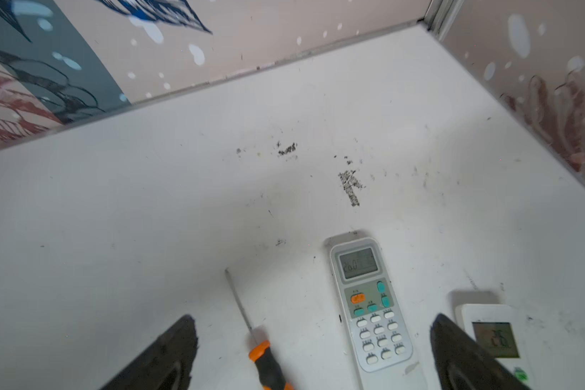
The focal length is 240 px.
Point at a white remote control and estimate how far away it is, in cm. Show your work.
Pixel: (392, 378)
Opposite edges: (348, 332), (403, 316)
Apparent size = √((403 − 348)² + (332 − 316)²) = 57 px
Real size ≈ 5.5 cm
Distance = focal length × real size ÷ apparent size = 240 × 5.5 ÷ 57 = 23.2 cm
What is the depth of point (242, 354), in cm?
21.8
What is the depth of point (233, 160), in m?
0.303
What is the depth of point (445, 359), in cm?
8.5
